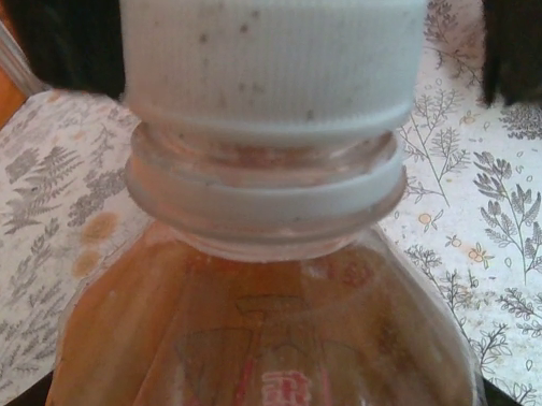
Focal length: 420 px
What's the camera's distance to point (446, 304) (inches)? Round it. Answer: It's roughly 9 inches from the lens.
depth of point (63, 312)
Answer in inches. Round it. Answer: Close to 13 inches.
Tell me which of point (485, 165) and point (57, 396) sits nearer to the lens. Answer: Point (57, 396), I think.
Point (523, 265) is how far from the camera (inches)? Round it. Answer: That's 10 inches.
